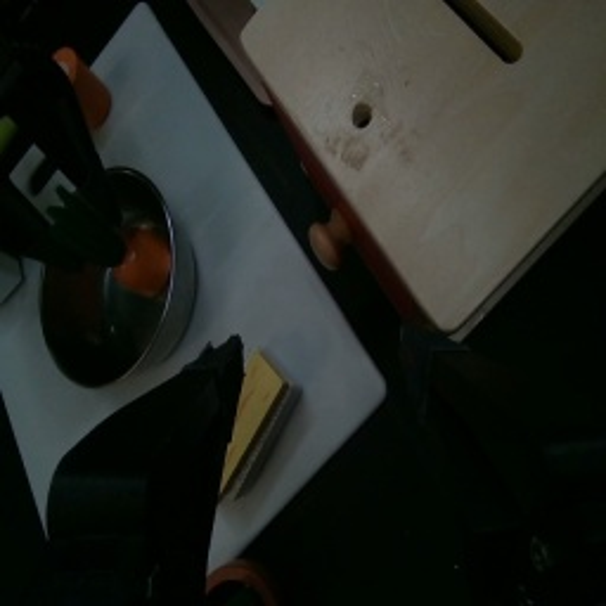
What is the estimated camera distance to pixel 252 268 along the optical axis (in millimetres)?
266

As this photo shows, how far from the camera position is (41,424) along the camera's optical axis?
300 millimetres

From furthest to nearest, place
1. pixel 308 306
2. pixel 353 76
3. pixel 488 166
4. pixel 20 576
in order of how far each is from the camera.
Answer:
pixel 20 576 → pixel 308 306 → pixel 353 76 → pixel 488 166

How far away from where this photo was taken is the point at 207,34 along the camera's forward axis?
12.60 inches

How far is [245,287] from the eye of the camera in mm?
265

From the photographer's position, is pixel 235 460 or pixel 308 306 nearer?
pixel 235 460

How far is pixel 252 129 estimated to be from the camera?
11.42 inches

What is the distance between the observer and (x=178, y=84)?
0.32 meters

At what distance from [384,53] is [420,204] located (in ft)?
0.17

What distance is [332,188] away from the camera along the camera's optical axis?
0.16m

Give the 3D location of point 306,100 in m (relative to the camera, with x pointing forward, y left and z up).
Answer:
(0.161, -0.001, 0.065)

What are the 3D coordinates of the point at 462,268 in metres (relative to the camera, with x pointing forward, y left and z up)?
(0.131, -0.056, 0.009)

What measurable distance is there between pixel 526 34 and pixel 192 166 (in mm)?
235

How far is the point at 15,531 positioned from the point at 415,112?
0.37m

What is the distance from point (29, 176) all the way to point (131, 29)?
0.14 metres

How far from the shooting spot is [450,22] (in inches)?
5.77

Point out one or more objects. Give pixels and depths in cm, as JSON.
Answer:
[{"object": "white mat", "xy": [275, 285], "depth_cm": 25.9}]

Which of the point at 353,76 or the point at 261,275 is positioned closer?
the point at 353,76
